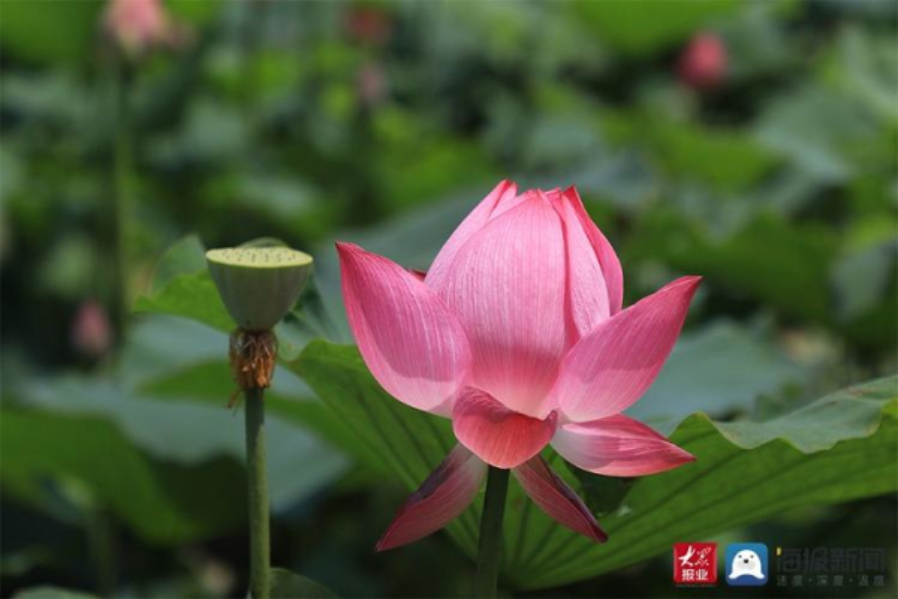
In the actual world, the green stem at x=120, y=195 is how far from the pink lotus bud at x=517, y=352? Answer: 1222mm
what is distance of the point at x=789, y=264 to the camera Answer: 1997mm
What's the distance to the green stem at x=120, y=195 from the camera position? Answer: 2028mm
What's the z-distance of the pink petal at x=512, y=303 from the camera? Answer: 864mm
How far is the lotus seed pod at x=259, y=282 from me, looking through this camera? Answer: 879mm
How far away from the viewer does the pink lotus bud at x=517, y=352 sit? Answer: 864mm
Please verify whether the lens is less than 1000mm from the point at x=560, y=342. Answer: Yes
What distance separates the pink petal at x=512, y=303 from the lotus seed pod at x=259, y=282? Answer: 109mm
